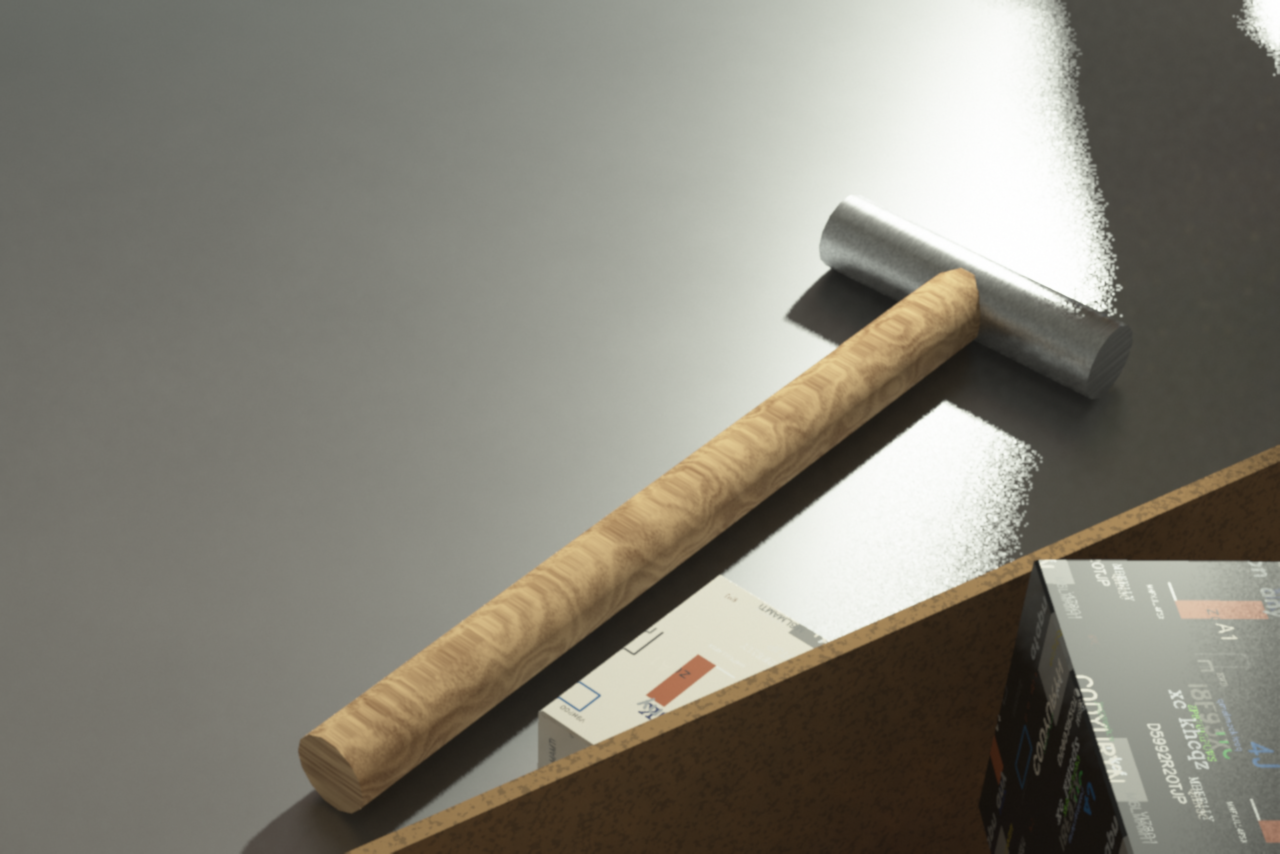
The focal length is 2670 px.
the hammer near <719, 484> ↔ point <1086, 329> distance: 15 cm
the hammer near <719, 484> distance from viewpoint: 80 cm
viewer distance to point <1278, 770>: 54 cm
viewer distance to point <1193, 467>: 85 cm
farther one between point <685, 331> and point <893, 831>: Point <685, 331>
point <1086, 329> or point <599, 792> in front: Point <599, 792>
